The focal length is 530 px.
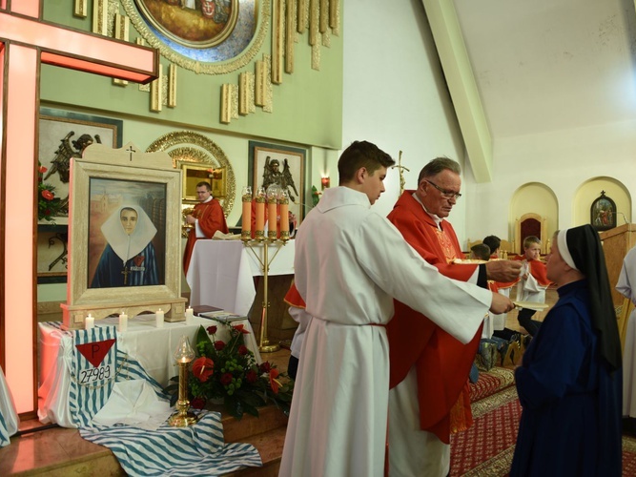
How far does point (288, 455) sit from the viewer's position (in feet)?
8.19

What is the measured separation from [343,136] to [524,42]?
5.21 meters

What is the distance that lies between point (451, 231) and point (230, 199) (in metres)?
6.81

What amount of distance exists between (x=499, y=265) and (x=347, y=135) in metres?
10.0

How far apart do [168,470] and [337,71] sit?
31.0 ft

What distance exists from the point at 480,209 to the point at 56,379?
14077 millimetres

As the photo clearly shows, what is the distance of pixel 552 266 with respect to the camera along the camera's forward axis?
90.6 inches

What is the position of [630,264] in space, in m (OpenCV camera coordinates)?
(2.59, 0.22, 4.39)

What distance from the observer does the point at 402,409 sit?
2603mm

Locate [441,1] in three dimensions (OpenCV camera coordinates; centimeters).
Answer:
(310, -592, 1331)

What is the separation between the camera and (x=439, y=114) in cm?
1480

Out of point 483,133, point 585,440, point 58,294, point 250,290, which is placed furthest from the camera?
point 483,133

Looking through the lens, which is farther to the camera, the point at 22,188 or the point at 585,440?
the point at 22,188

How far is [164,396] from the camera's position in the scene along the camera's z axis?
350cm

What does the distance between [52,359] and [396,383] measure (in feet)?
6.83

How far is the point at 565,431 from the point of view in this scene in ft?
6.98

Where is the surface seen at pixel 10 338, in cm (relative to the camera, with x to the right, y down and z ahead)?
(-175, 57, 305)

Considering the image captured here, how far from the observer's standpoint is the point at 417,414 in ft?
8.49

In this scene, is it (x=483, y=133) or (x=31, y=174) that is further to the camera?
(x=483, y=133)

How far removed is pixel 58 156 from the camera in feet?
25.7

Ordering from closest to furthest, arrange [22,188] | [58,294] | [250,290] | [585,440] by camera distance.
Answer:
[585,440] → [22,188] → [250,290] → [58,294]

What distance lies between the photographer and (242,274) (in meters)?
5.27

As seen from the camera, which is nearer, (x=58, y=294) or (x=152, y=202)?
(x=152, y=202)
